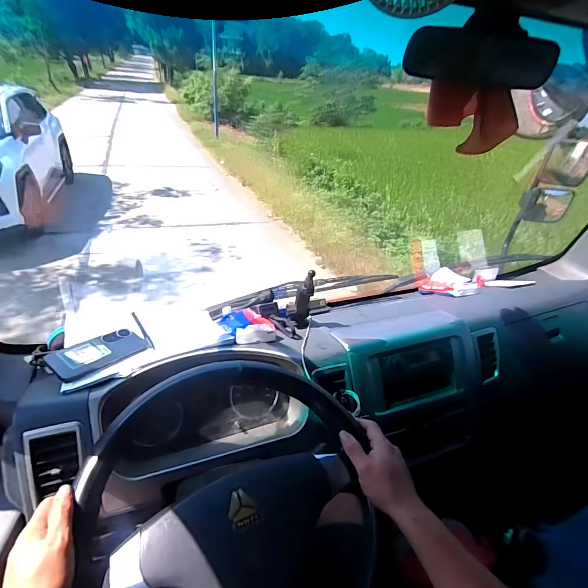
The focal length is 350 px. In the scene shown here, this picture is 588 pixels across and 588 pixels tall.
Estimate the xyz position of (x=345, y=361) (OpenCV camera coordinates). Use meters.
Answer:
(0.101, 0.133, 0.691)

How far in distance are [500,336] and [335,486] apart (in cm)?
60.2

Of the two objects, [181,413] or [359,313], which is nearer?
[181,413]

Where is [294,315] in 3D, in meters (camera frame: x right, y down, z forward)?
(0.002, 0.048, 0.802)

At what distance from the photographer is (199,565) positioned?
407 mm

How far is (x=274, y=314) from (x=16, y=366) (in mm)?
511

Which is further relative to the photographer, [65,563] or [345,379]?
[345,379]

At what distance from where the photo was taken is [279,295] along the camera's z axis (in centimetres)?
94.6

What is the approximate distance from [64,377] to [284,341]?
39.9 centimetres

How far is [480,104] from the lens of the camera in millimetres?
599

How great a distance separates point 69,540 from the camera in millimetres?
374

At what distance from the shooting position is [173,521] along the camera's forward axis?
16.93 inches

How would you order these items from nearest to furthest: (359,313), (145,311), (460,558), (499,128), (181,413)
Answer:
(460,558)
(499,128)
(181,413)
(359,313)
(145,311)

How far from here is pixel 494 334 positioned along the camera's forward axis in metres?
0.824

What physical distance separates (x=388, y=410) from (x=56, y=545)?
0.568 m

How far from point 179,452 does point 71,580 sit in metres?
0.280

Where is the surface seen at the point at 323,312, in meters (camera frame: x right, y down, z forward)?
(0.078, 0.049, 0.931)

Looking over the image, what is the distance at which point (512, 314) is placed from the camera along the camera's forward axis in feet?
2.858

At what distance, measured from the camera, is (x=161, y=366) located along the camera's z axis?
633mm

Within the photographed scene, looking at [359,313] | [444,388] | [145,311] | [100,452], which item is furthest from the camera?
[145,311]

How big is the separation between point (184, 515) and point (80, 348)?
1.258 feet

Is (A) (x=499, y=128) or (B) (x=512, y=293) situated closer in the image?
(A) (x=499, y=128)

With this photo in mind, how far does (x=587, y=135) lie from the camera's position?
5.775 ft
